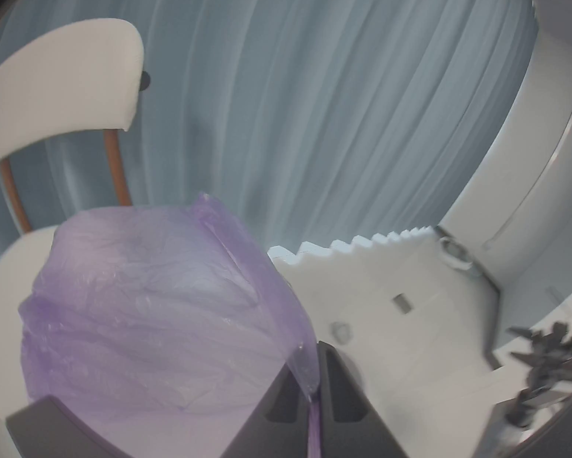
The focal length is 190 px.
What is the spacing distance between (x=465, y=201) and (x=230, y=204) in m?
2.18

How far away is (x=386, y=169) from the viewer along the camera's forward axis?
867mm

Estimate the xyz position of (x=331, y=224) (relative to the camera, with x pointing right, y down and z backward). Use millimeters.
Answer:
(239, -26, -987)

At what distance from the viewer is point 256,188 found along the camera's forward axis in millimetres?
681

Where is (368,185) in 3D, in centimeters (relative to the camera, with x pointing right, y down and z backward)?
(42.1, -22.9, -92.7)

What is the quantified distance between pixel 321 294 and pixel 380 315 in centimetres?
32.5

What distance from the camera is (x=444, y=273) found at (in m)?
1.22

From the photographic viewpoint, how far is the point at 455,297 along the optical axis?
1019 mm

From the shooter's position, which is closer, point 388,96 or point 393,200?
point 388,96

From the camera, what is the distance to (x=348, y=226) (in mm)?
1095

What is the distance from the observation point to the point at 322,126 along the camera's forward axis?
25.01 inches

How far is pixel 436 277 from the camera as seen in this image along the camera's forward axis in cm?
115.2

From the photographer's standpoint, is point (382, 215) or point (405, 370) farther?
point (382, 215)

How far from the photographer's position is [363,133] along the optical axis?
0.69m

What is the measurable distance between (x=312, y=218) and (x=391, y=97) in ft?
1.94

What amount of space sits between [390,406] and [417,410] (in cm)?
14.1

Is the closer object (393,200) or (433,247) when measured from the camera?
(393,200)

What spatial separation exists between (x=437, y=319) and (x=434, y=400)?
50.0 centimetres

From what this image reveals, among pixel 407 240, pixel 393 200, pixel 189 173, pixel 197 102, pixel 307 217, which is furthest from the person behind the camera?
pixel 407 240

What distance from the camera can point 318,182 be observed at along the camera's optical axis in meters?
0.75

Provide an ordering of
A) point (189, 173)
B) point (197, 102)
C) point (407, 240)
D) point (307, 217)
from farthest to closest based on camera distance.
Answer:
point (407, 240) → point (307, 217) → point (189, 173) → point (197, 102)

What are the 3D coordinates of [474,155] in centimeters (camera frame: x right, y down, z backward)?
(158.5, -69.0, -113.2)

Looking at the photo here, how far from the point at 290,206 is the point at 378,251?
2.530 feet
